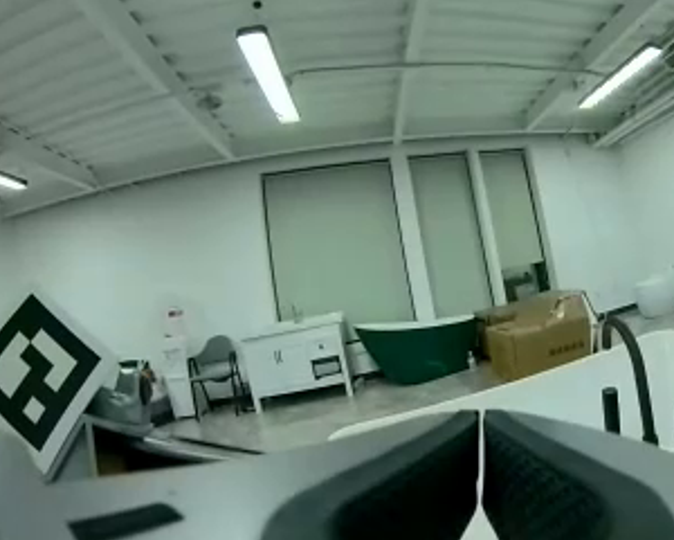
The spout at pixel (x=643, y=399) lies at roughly 43.6 centimetres from the camera.
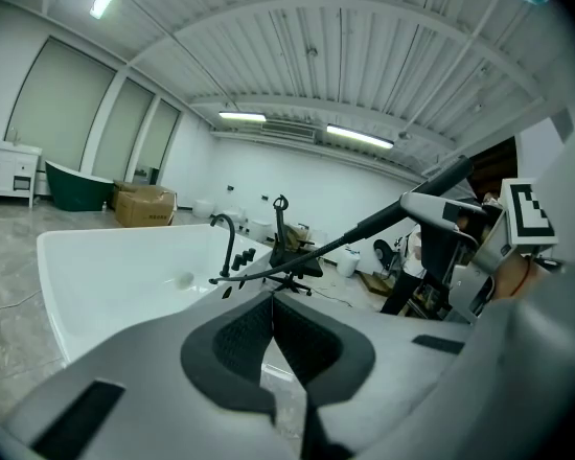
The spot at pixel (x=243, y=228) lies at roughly 424.2 centimetres from the camera.
